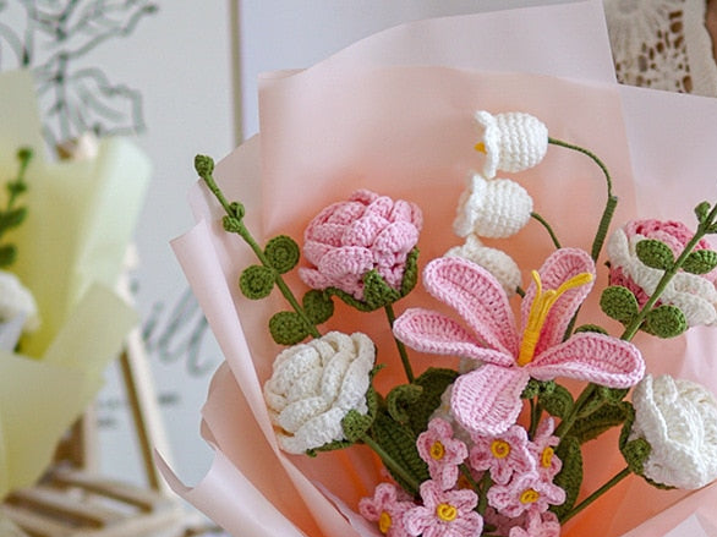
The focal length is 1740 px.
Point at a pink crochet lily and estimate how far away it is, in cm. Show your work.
Pixel: (512, 339)
Edges: (394, 324), (636, 349)
Size in the image = sqrt((636 - 394)^2 + (349 - 324)^2) = 243 px
Real size: about 13.3 cm
Distance = focal length * real size / size in the image = 1740 * 13.3 / 243 = 95.2 cm
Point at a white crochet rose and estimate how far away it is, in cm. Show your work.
Pixel: (318, 389)
Edges: (279, 444), (359, 333)
Size in the image = sqrt((359 - 279)^2 + (444 - 333)^2) = 137 px
Real size: about 7.5 cm
Distance = focal length * real size / size in the image = 1740 * 7.5 / 137 = 95.3 cm
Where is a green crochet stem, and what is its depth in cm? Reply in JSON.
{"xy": [667, 277], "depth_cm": 93.0}
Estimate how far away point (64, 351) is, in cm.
158.8
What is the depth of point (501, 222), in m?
0.989
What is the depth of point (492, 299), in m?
0.967
